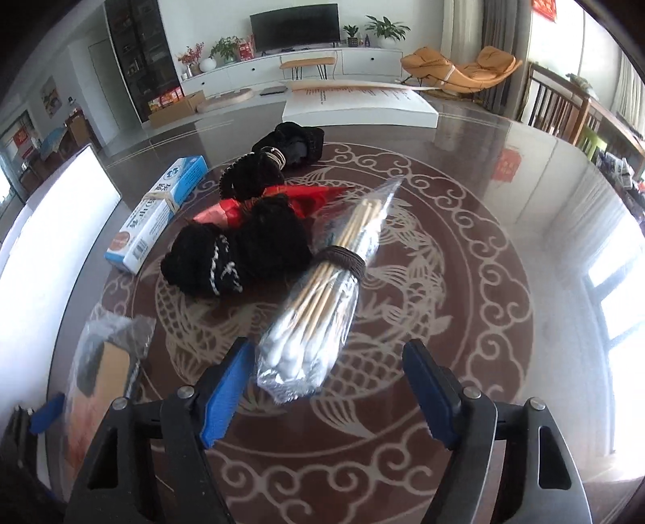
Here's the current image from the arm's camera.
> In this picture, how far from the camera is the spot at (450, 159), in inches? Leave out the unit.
9.1
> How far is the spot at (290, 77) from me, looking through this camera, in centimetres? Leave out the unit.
194.3
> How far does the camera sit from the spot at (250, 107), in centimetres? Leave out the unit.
36.7
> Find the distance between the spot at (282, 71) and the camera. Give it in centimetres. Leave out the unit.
187.4
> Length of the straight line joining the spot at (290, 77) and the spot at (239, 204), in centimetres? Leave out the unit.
269.9
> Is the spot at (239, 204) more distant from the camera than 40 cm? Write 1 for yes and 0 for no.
0
